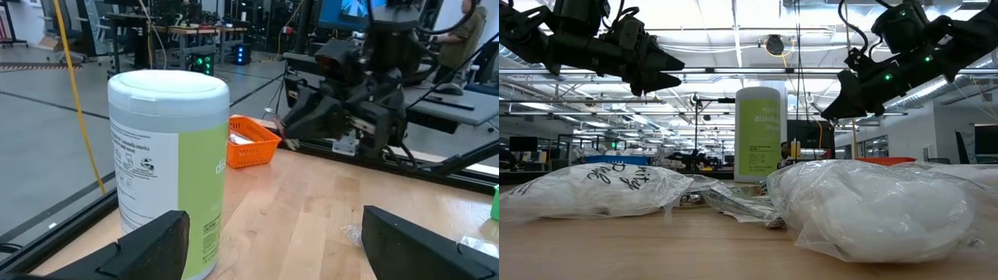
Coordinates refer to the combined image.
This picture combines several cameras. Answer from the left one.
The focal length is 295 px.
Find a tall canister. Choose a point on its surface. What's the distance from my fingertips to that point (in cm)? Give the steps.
Where the fingertips would meet: at (274, 215), depth ≈ 11.0 cm
Tall canister: at (170, 171), depth ≈ 24.7 cm
Ahead = object depth - fingertip depth = 24.7 - 11.0 = 13.7 cm
Right of the fingertips ≈ -7.5 cm
Down from the fingertips ≈ -1.4 cm
Straight-line distance = √(ahead² + right² + down²) = √(13.7² + (-7.5)² + (-1.4)²) = 15.7 cm
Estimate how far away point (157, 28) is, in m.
3.713
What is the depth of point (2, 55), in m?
4.952
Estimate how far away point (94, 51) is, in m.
4.954
